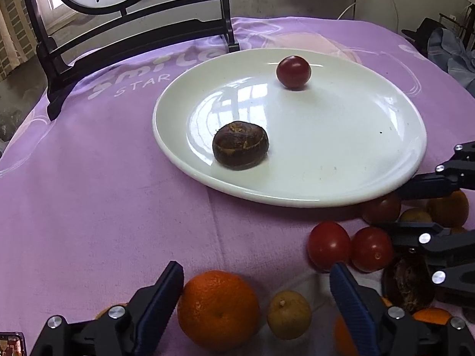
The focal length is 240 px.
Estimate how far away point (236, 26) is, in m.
0.392
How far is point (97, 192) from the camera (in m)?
0.180
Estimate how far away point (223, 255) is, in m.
0.150
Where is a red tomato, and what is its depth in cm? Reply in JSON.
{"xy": [328, 246], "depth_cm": 13.1}
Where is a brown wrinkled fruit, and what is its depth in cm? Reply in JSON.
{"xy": [241, 142], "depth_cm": 16.4}
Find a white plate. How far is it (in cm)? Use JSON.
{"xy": [347, 139], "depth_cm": 19.9}
